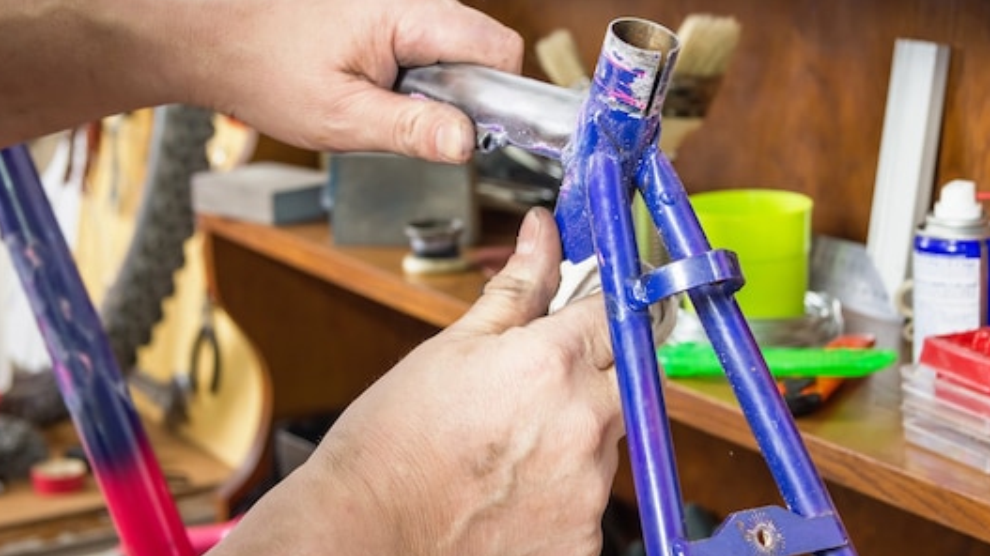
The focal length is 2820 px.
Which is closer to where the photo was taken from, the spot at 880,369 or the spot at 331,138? the spot at 331,138
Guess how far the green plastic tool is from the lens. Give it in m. 1.96 metres
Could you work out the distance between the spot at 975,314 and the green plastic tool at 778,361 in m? 0.14 metres
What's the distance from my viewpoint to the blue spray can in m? 1.94 metres
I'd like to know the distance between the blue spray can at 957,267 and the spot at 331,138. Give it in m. 0.48 metres
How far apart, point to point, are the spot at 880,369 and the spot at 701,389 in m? 0.13 metres
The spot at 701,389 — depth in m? 2.00 metres
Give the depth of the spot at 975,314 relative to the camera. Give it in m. 1.94 metres
